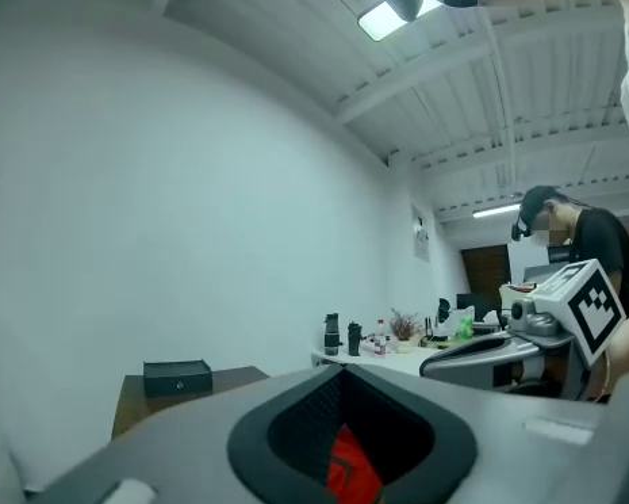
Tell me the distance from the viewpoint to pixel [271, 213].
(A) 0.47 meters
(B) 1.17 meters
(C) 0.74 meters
B
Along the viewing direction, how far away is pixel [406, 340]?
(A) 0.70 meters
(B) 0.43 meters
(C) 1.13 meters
C
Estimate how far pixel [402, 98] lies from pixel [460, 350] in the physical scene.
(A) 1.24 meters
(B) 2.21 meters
B
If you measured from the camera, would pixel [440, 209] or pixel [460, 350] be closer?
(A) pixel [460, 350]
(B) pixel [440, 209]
A
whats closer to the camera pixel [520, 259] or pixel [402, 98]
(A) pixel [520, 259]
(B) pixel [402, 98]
B
